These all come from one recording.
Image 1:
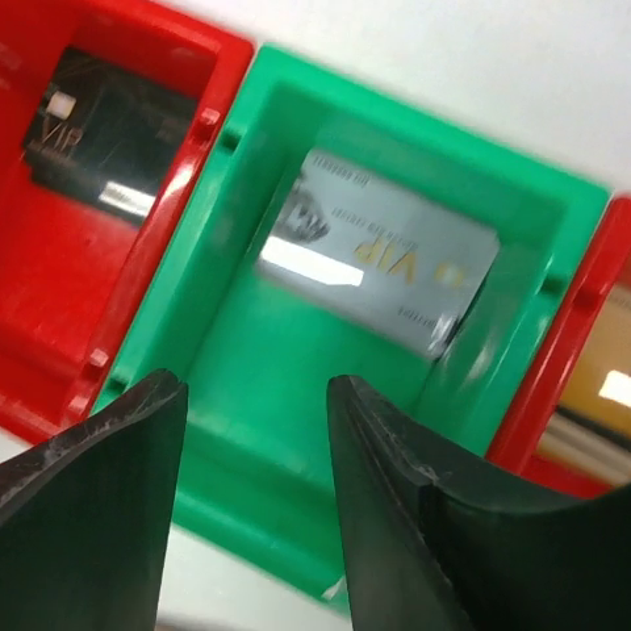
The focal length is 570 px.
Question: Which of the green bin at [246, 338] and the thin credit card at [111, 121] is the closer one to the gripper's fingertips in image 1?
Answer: the green bin

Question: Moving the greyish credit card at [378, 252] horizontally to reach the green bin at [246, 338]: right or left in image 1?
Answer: left

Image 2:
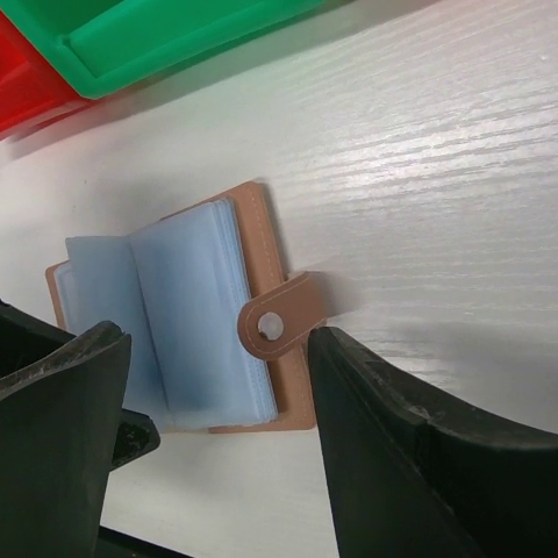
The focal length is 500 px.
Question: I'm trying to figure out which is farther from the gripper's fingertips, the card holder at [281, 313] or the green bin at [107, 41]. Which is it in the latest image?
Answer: the green bin

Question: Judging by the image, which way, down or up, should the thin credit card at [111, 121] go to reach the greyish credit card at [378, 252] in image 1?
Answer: down

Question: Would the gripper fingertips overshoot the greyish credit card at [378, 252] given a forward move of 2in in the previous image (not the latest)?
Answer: no

